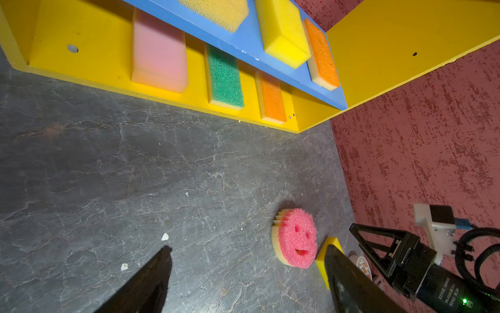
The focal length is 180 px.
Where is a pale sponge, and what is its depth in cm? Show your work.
Location: (158, 47)
Opposite edges: (132, 50), (186, 51)
Size in pixels = sqrt((186 - 132)^2 + (51 - 50)^2) = 54 px
Real size: about 7.5 cm
Distance from the camera = focal length * real size / size in pixels = 180 * 7.5 / 54 = 25.0 cm
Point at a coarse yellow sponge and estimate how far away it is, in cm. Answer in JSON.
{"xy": [226, 12], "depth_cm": 17.9}
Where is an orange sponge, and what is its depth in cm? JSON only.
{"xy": [322, 70], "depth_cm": 30.3}
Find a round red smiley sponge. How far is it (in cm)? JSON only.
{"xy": [294, 229], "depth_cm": 33.9}
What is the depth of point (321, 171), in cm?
53.6
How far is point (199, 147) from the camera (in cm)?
29.9
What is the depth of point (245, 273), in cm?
29.1
